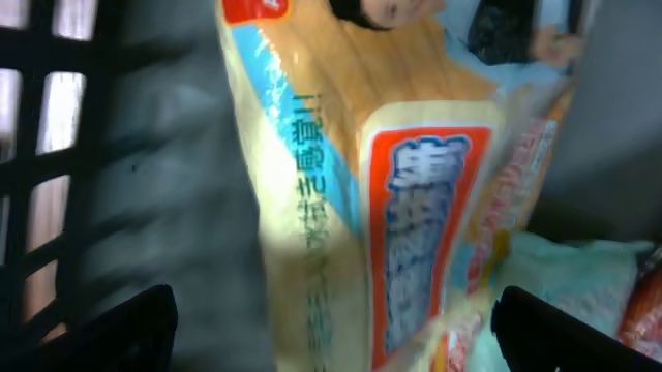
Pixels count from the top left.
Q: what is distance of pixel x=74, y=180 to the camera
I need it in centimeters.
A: 11.7 centimeters
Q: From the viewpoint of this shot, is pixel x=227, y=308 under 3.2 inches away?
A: no
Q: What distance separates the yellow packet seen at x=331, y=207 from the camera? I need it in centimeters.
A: 9.0 centimeters
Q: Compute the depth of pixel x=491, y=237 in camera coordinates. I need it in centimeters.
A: 13.0 centimeters
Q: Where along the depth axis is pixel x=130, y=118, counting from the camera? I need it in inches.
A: 4.9 inches
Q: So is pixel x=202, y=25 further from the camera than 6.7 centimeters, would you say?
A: yes
